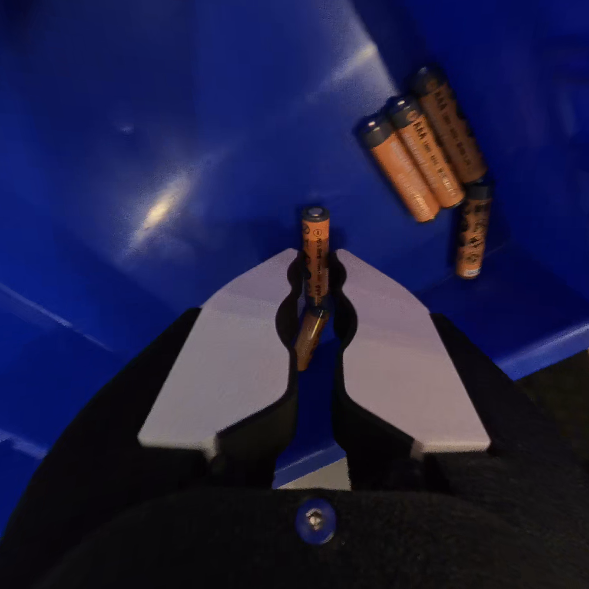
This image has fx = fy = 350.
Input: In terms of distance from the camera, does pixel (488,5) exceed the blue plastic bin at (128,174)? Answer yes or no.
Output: no
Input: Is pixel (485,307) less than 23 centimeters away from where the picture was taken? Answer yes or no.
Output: yes
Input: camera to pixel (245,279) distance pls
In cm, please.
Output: 10.9 centimeters
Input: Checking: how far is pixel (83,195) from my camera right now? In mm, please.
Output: 129 millimeters
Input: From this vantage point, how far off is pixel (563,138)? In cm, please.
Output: 7.5 centimeters
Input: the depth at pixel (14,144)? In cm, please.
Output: 11.8 centimeters
